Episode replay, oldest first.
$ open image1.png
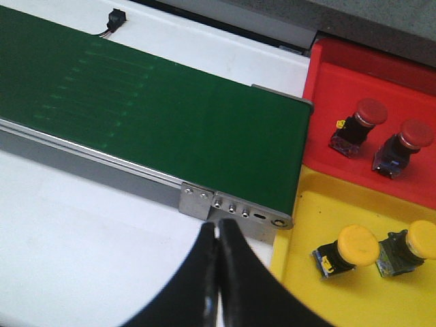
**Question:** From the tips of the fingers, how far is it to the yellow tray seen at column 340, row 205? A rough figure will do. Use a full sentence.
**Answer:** The straight-line distance between the gripper tips and the yellow tray seen at column 340, row 205 is 33 cm.

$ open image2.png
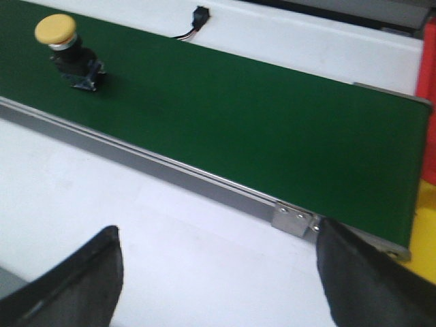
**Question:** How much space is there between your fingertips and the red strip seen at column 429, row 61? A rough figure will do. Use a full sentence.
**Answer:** The gap between the jaw tips and the red strip seen at column 429, row 61 is about 41 cm.

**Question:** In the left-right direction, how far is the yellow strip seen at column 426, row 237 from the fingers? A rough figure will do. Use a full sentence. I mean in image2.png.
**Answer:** The lateral shift required before the jaws line up with the yellow strip seen at column 426, row 237 is 21 cm right.

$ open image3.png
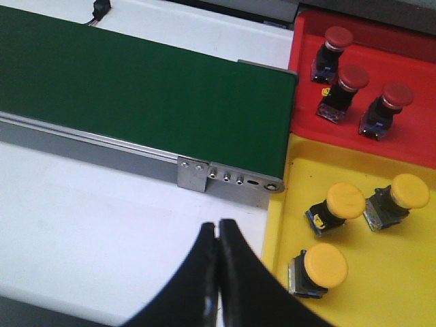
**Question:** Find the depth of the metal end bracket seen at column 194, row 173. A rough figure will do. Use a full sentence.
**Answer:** The metal end bracket seen at column 194, row 173 appears at a camera distance of 36 cm.

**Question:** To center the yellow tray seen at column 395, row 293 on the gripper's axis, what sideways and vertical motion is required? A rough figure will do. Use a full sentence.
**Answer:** The planar move that aligns the end effector with the yellow tray seen at column 395, row 293 is 19 cm right and 19 cm down.

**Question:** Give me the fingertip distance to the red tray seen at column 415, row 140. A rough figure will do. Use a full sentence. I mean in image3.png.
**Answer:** The red tray seen at column 415, row 140 is located 45 cm from the end effector's fingertips.

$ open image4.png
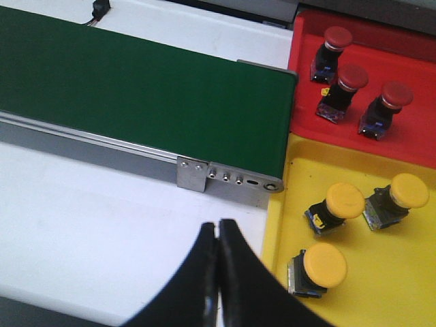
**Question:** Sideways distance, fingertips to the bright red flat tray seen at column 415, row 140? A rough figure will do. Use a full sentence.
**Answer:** The sideways correction needed to align the end effector with the bright red flat tray seen at column 415, row 140 is 27 cm right.

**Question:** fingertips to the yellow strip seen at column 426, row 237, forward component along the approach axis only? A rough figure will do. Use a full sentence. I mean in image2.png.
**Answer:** Along the tool axis, the yellow strip seen at column 426, row 237 sits beyond the tool tip by 19 cm.

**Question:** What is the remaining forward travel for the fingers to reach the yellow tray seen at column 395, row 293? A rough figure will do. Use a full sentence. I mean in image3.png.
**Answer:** For the fingertips to be even with the yellow tray seen at column 395, row 293, the arm must advance 19 cm.

